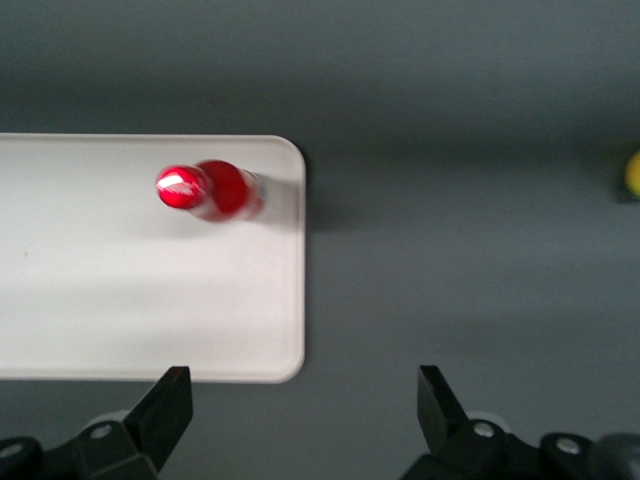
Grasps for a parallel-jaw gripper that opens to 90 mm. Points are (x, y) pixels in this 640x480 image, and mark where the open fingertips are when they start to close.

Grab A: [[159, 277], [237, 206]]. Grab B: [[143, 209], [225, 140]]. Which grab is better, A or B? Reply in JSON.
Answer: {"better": "B", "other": "slips"}

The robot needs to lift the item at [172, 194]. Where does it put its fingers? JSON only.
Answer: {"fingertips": [[160, 140], [247, 230]]}

